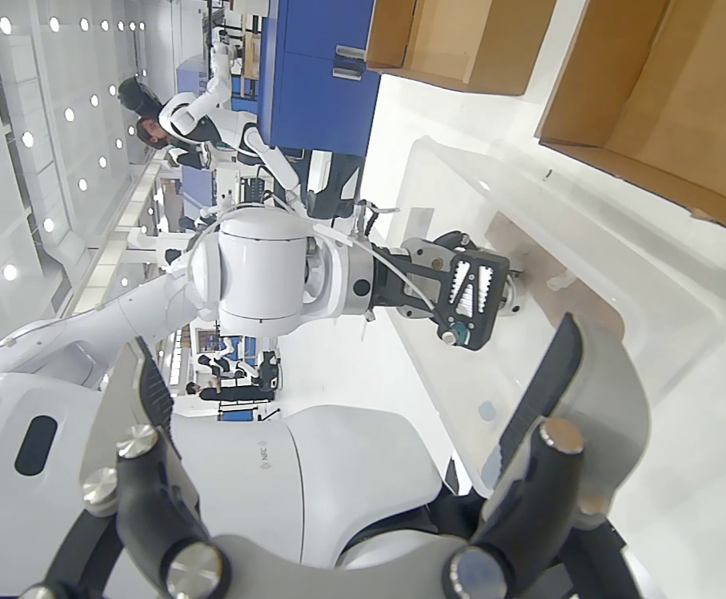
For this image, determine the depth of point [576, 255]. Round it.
Estimated at 25 cm.
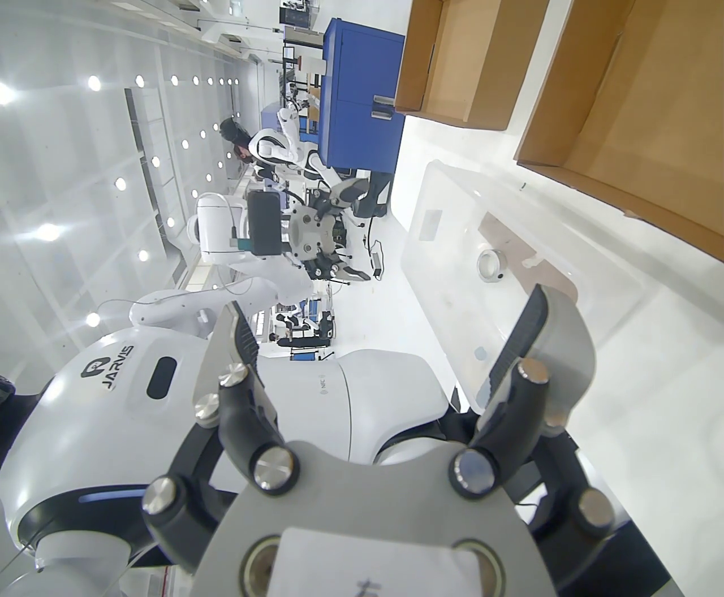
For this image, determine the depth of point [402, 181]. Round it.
Estimated at 70 cm.
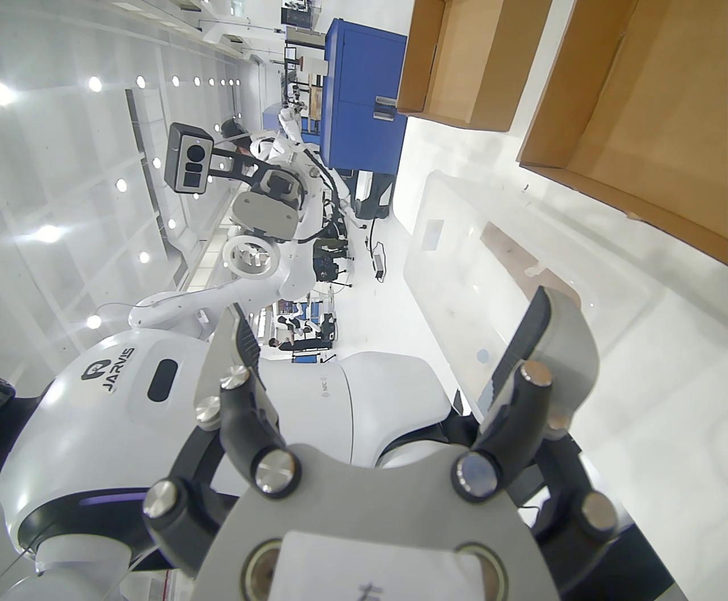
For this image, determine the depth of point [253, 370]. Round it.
Estimated at 9 cm.
